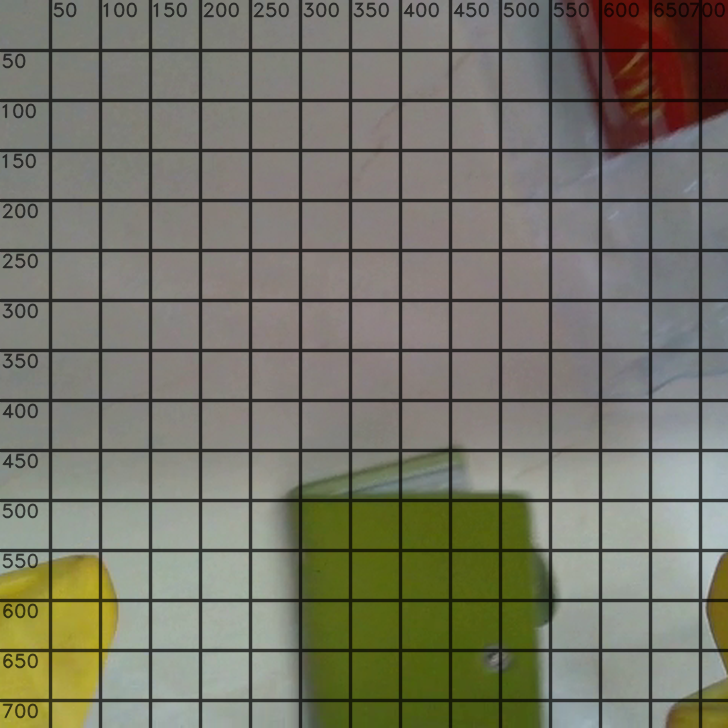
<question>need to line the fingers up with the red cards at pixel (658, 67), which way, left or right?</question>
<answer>Right.</answer>
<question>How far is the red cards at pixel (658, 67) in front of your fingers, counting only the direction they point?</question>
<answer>Approximately 0.197 m.</answer>
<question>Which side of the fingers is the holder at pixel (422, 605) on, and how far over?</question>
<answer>Right 0.005 m.</answer>
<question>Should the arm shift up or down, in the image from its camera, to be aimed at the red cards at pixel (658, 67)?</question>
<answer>Up.</answer>
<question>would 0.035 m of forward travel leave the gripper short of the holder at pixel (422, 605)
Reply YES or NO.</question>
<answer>YES.</answer>
